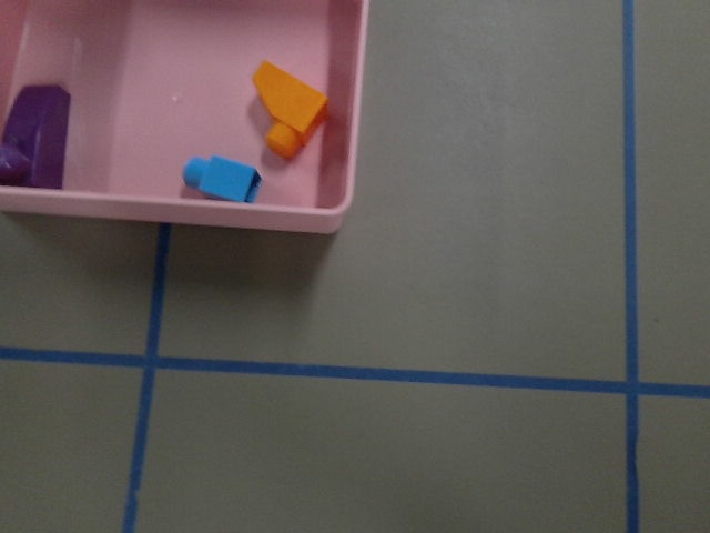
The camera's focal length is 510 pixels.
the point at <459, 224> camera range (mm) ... 437
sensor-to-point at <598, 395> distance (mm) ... 416
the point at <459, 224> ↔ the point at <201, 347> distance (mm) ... 237
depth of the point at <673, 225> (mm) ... 439
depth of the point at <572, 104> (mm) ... 455
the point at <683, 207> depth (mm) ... 442
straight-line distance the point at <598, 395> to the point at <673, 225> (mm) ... 160
